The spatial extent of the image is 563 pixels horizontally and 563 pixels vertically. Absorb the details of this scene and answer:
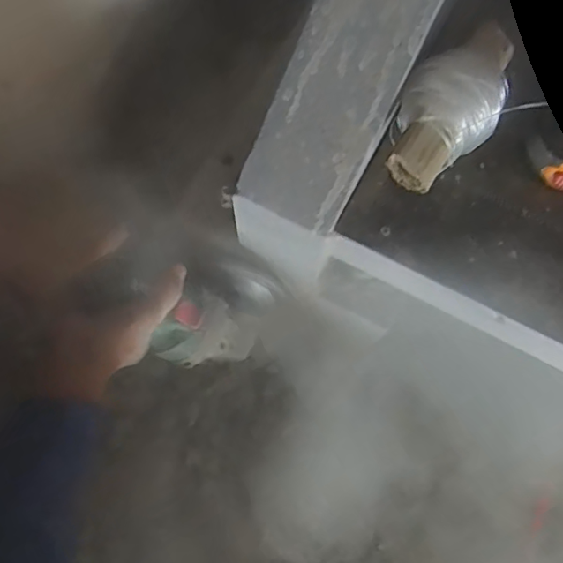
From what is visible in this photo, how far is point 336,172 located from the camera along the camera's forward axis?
16.66 inches

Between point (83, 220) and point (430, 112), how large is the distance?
0.281m

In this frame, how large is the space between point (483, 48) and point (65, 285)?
37.5 centimetres

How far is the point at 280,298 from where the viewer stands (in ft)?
1.836

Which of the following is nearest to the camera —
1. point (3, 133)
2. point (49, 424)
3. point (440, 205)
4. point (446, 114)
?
point (446, 114)

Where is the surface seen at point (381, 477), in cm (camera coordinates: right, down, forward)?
(10.9, 21.4, 60.7)

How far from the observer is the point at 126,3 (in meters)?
0.582

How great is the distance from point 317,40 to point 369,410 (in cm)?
39.4

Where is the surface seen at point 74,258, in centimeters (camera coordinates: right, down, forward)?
(-16.6, -1.8, 44.7)

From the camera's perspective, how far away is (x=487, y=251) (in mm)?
441

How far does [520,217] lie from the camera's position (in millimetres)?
448

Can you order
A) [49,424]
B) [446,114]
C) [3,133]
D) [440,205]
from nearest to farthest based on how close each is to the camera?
[446,114] → [440,205] → [3,133] → [49,424]

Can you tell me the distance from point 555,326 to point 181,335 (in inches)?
12.18

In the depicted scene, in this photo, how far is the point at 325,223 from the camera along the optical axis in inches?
17.06

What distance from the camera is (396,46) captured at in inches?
15.72

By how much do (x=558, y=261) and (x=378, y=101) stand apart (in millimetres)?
189

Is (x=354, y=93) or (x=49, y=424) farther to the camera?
(x=49, y=424)

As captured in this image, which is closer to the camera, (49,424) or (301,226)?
(301,226)

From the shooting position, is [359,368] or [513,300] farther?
[359,368]

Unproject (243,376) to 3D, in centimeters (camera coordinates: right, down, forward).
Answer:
(-4.3, 10.7, 62.9)

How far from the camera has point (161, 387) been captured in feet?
2.033

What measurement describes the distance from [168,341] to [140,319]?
0.173 ft

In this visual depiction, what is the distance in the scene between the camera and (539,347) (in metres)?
0.428
